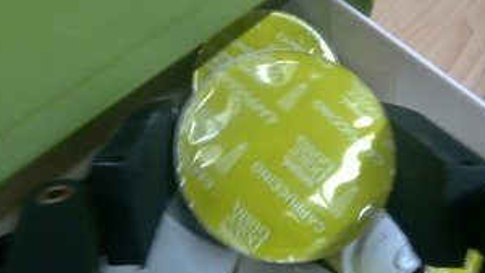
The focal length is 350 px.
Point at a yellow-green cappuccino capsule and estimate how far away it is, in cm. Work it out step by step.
Position in the image: (283, 155)
Endpoints: (180, 131), (393, 180)
Size in pixels = √((393 - 180)² + (180 - 131)²) = 219 px
True size ≈ 5.1 cm
Distance from the camera = focal length × true size / size in pixels = 350 × 5.1 / 219 = 8.2 cm
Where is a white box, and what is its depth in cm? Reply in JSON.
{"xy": [414, 84], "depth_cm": 11.2}
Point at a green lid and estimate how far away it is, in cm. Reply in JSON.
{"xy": [60, 28], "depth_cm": 9.1}
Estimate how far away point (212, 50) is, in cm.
12.3
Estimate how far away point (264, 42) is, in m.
0.124
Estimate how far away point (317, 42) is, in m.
0.126
